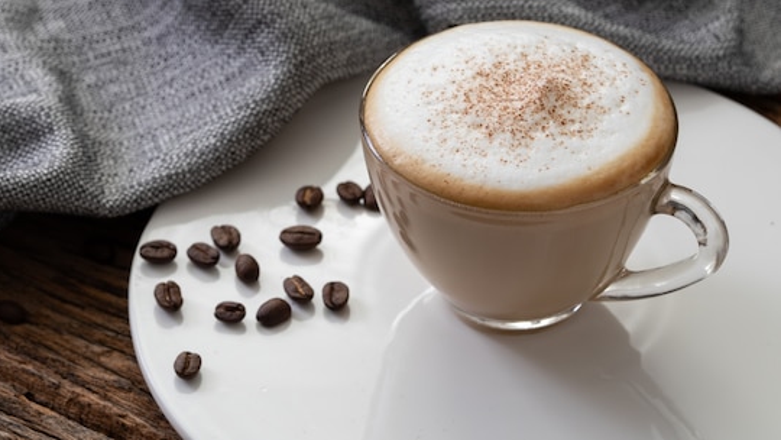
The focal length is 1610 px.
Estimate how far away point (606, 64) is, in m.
0.500
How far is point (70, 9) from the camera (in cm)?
63.1
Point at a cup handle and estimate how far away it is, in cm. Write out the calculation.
Location: (681, 268)
Edges: (634, 298), (712, 207)
Apparent size = √((712 − 634)² + (298 − 207)²) = 120 px
Real size ≈ 3.6 cm
Depth = focal length × real size / apparent size = 1610 × 3.6 / 120 = 48.3 cm
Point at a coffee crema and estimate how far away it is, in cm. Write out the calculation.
Location: (518, 115)
Edges: (365, 109), (674, 123)
Apparent size = √((674 − 365)² + (123 − 109)²) = 309 px
Real size ≈ 9.2 cm
Depth = focal length × real size / apparent size = 1610 × 9.2 / 309 = 47.9 cm
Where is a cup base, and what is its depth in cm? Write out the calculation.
Location: (517, 323)
Edges: (463, 319), (579, 309)
Apparent size = √((579 − 463)² + (319 − 309)²) = 116 px
Real size ≈ 3.7 cm
Depth = focal length × real size / apparent size = 1610 × 3.7 / 116 = 51.4 cm
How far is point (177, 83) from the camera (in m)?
0.605
